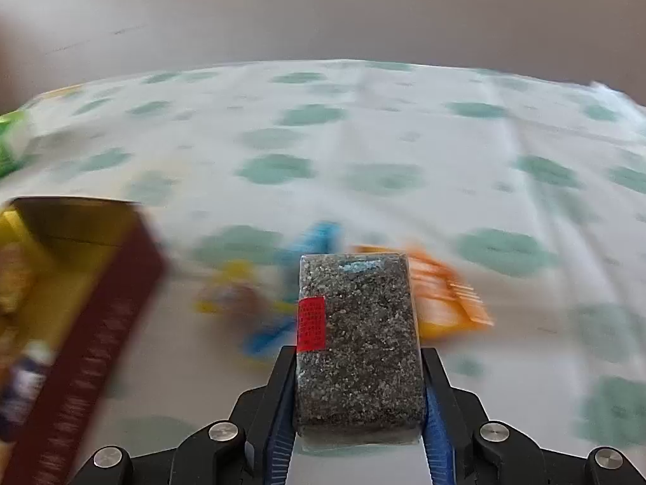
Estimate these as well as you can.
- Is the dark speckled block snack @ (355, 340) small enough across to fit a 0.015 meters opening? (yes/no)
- no
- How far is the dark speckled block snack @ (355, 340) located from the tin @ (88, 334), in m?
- 0.155 meters
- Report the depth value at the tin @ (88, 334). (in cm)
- 17.0 centimeters
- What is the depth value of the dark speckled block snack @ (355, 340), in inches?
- 4.2 inches
